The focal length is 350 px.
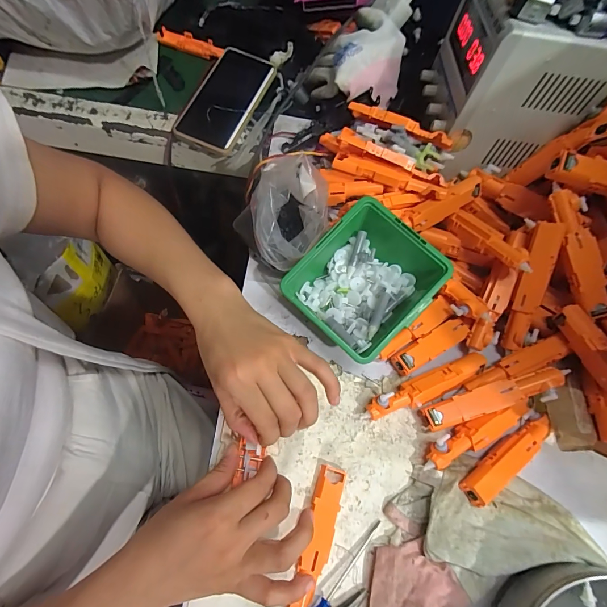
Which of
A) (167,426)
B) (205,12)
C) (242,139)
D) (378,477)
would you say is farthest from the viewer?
(205,12)

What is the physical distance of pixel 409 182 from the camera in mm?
380

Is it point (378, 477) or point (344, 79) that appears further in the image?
point (344, 79)

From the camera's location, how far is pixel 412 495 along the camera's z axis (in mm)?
300

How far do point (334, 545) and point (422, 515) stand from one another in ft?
0.262

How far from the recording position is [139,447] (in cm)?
35.2

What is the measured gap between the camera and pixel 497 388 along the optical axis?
31.9 centimetres

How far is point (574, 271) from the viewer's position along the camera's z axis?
1.115ft

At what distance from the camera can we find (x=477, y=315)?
348mm

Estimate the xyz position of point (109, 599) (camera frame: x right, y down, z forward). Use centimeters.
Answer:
(-12.9, 19.8, 20.2)

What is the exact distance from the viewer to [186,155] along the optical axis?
0.477 metres

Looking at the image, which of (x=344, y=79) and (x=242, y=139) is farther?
(x=242, y=139)

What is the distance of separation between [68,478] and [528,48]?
1.747ft

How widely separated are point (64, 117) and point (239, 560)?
1.751 ft

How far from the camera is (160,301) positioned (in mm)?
959

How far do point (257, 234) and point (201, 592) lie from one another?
11.62 inches

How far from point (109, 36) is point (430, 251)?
45.0 cm

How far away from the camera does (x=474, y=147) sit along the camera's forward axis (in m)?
0.396

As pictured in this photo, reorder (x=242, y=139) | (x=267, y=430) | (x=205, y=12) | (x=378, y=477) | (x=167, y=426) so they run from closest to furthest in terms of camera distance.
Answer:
(x=267, y=430)
(x=378, y=477)
(x=167, y=426)
(x=242, y=139)
(x=205, y=12)

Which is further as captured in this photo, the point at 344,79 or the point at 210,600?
the point at 344,79

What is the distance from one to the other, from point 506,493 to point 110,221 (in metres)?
0.429

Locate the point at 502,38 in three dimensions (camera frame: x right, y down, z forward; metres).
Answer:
(0.159, -0.211, 0.322)

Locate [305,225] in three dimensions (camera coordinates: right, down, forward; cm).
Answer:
(0.0, -7.5, 35.6)
